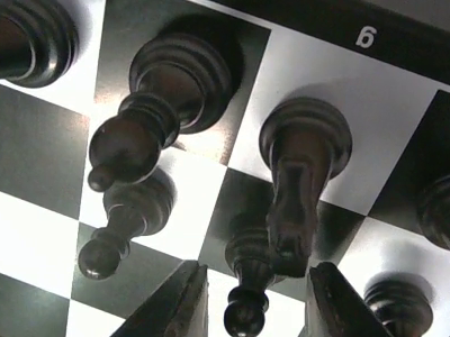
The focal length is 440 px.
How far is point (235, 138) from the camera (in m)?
0.091
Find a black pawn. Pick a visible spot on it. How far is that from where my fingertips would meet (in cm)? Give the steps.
Where the fingertips would meet: pixel (260, 285), depth ≈ 9.5 cm
Black pawn: pixel (138, 208), depth ≈ 9.5 cm
Ahead = object depth − fingertip depth = 9.5 − 9.5 = 0.0 cm
Right of the fingertips ≈ -2.6 cm
Down from the fingertips ≈ -1.7 cm
Straight-line distance = √(ahead² + right² + down²) = √(0.0² + (-2.6)² + (-1.7)²) = 3.1 cm
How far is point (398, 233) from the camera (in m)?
0.095
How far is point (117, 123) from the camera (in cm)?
6.1
